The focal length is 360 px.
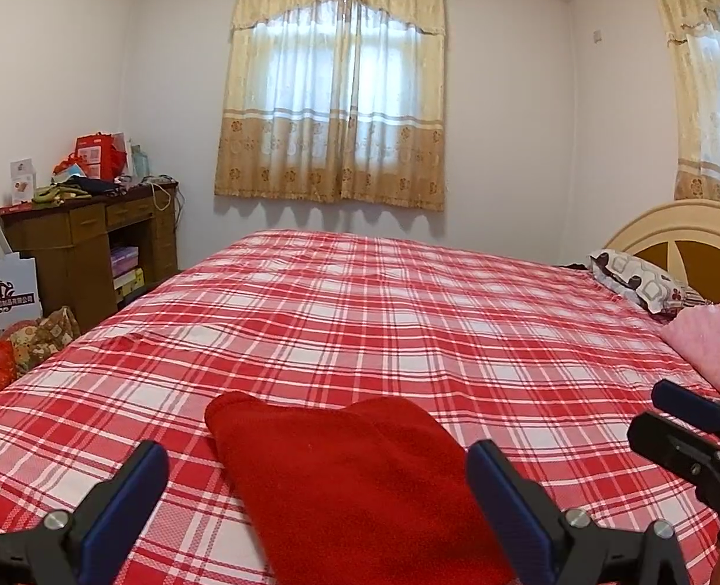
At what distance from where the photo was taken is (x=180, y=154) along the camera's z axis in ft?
7.166

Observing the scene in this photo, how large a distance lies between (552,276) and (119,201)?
7.018ft

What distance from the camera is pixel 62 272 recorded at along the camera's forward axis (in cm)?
126.1

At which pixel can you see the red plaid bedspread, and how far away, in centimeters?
[383,321], 66.9 centimeters

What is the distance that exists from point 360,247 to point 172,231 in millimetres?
1623

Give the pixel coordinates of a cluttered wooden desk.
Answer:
[91,244]

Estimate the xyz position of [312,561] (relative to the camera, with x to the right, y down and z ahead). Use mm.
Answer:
(-26, 172, 181)

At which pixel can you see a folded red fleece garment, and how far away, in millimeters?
[360, 524], 209 millimeters

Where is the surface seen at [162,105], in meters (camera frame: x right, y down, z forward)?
(-1.355, -1.421, 2.062)

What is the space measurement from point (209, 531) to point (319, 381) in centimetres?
25.9

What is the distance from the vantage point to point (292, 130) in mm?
2116

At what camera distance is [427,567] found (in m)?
0.181

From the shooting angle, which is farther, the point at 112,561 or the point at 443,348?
the point at 443,348

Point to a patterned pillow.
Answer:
[635,286]

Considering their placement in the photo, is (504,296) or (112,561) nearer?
(112,561)

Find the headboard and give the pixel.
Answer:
(705,238)

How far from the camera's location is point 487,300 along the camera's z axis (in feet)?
2.882

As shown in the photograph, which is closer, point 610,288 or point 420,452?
point 420,452

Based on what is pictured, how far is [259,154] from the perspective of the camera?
7.067 feet

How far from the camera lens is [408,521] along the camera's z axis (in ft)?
0.702

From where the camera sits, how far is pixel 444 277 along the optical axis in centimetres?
103.6

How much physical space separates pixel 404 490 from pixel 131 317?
0.564 m
